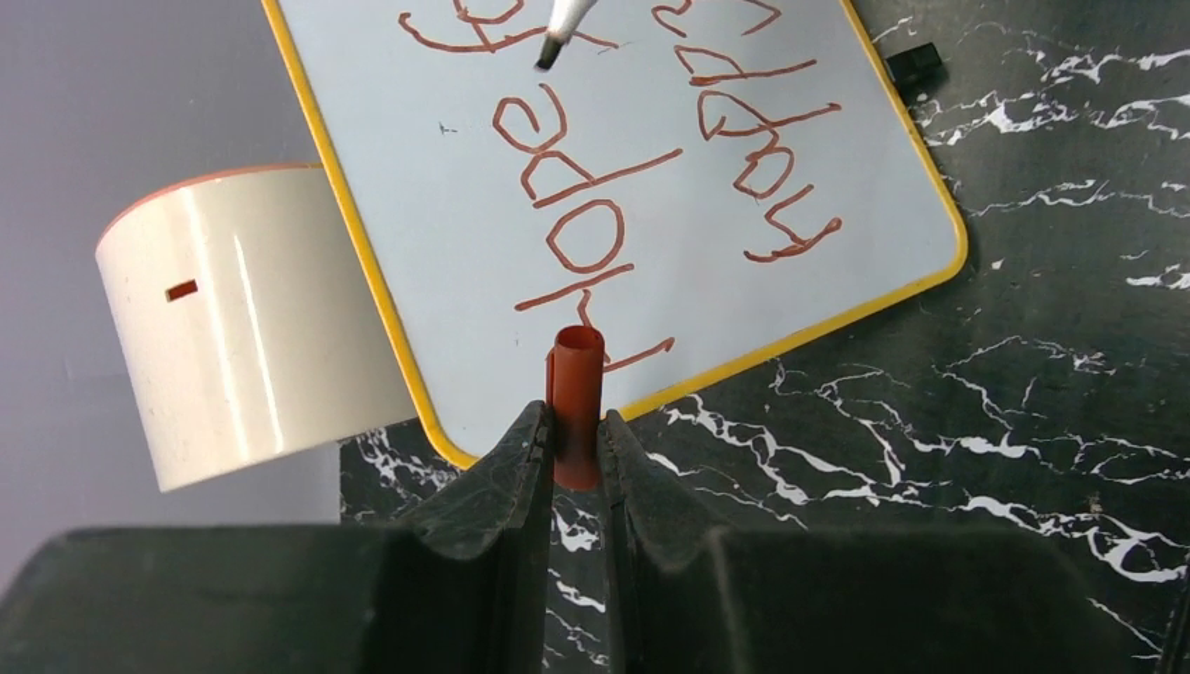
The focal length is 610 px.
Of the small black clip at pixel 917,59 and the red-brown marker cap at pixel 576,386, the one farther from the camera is the small black clip.
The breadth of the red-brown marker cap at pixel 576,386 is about 1.2 centimeters.
